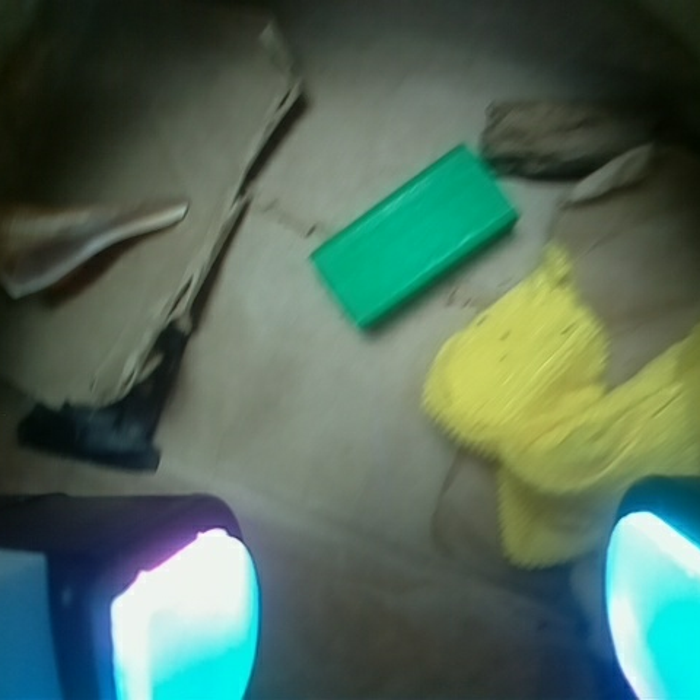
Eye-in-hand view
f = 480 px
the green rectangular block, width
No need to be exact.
1 in

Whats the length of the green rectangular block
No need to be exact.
2 in

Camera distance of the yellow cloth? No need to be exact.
5 in

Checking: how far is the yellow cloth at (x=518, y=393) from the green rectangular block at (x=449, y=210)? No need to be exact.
2 in

